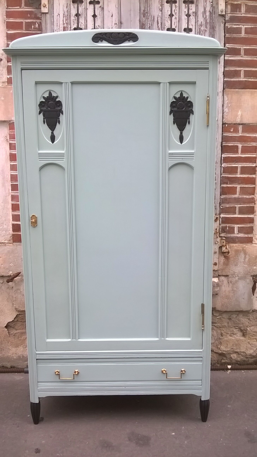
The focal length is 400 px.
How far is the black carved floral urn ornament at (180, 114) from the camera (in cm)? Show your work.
Opposite edges: (182, 91), (181, 144)
Physical size: about 26.4 cm
Apparent size = sqrt((182 - 181)^2 + (144 - 91)^2) = 53 px
Depth = focal length * physical size / apparent size = 400 * 26.4 / 53 = 199.2 cm
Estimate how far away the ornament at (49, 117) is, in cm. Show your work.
Opposite edges: (49, 91), (52, 143)
Physical size: about 26.4 cm
Apparent size = sqrt((52 - 49)^2 + (143 - 91)^2) = 52 px
Depth = focal length * physical size / apparent size = 400 * 26.4 / 52 = 203.1 cm
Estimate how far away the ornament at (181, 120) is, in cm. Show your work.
Opposite edges: (182, 91), (180, 143)
Physical size: about 26.3 cm
Apparent size = sqrt((182 - 180)^2 + (143 - 91)^2) = 52 px
Depth = focal length * physical size / apparent size = 400 * 26.3 / 52 = 202.3 cm
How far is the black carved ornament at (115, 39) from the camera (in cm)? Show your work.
Opposite edges: (91, 38), (138, 38)
Physical size: about 22.7 cm
Apparent size = 138 - 91 = 47 px
Depth = focal length * physical size / apparent size = 400 * 22.7 / 47 = 193.2 cm
